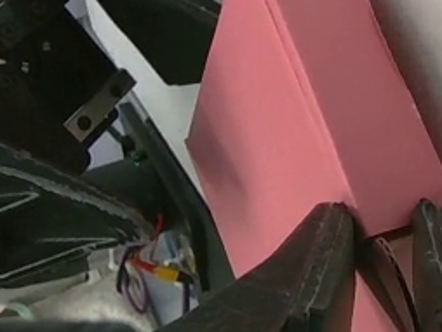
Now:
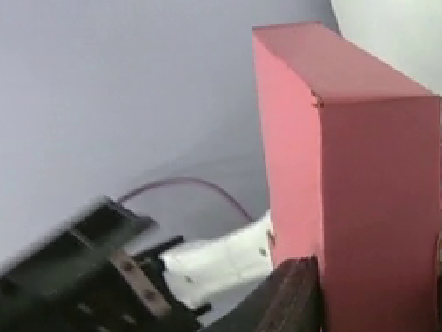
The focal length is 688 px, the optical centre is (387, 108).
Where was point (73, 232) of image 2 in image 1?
out of view
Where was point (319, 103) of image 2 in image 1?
moved
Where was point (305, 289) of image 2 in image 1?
on the gripper
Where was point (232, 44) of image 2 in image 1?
out of view
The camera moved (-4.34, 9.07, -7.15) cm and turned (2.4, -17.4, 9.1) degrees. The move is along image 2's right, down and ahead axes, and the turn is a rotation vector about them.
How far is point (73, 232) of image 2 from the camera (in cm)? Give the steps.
Same point in image 1: out of view, so can't triangulate
Depth by eye ~ 38.5 cm
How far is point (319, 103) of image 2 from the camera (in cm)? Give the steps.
Same point in image 1: it moved, so can't triangulate
Depth by eye ~ 12.0 cm
